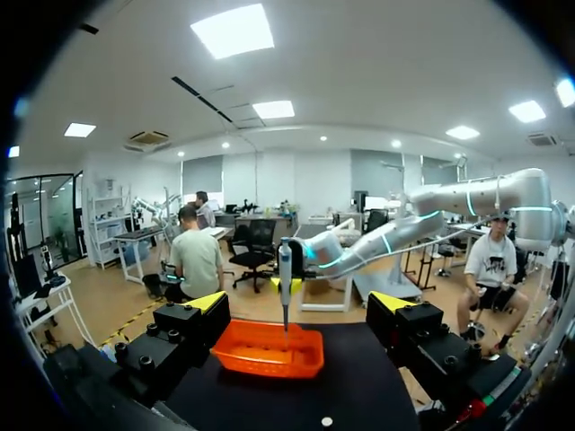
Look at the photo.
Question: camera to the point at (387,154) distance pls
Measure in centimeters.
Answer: 494.1

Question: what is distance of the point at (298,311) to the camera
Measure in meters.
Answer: 1.930

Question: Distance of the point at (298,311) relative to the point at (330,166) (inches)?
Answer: 163.9

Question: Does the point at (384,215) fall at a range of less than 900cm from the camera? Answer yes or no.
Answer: yes

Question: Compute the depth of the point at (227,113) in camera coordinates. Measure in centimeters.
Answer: 262.5

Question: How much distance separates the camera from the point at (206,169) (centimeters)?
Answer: 523.8

